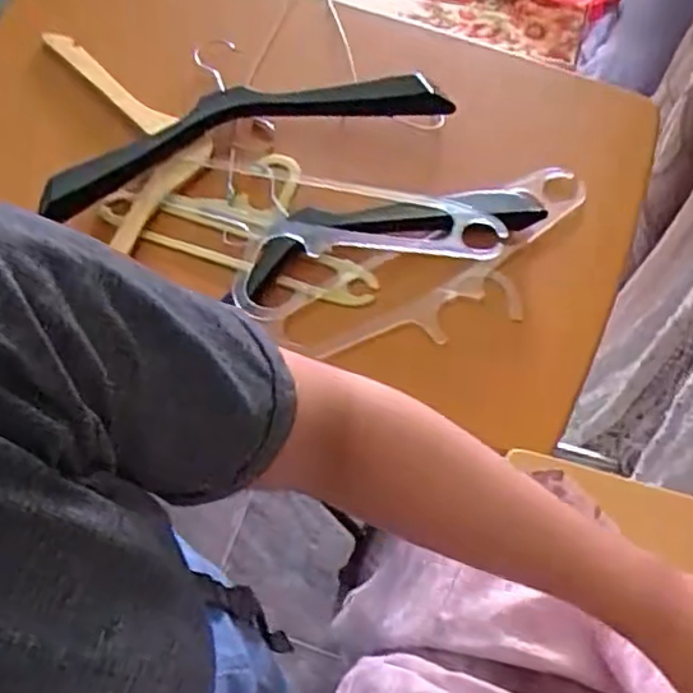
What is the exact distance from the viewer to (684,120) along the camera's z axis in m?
1.224

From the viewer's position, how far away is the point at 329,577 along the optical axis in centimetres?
131.4

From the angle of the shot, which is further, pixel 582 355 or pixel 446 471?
pixel 582 355

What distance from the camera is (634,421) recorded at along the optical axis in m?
1.313

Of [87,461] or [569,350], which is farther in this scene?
[569,350]

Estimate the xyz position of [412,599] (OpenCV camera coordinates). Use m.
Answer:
(0.049, 0.187, 0.571)

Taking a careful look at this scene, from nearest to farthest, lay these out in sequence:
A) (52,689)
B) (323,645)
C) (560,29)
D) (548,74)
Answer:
(52,689), (548,74), (323,645), (560,29)

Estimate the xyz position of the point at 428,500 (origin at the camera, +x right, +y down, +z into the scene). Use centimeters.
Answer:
(4.4, 8.4, 41.9)

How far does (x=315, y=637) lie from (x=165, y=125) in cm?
86.3

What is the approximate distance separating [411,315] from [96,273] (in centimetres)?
47.8

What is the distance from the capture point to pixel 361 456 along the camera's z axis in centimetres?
41.7

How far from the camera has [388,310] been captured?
0.731 metres

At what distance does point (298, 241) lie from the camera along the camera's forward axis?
2.410 feet

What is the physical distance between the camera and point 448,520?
420 millimetres

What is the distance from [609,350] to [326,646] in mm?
685

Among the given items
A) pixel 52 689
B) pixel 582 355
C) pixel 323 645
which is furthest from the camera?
pixel 323 645

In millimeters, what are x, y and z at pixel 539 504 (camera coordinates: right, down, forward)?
(102, 84, 409)

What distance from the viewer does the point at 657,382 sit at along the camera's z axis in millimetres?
1249

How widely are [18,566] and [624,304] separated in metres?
1.153

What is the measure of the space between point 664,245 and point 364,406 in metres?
0.861

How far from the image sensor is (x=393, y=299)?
2.405ft

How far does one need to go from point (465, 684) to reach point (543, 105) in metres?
0.610

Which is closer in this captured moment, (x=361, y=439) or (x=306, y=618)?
(x=361, y=439)
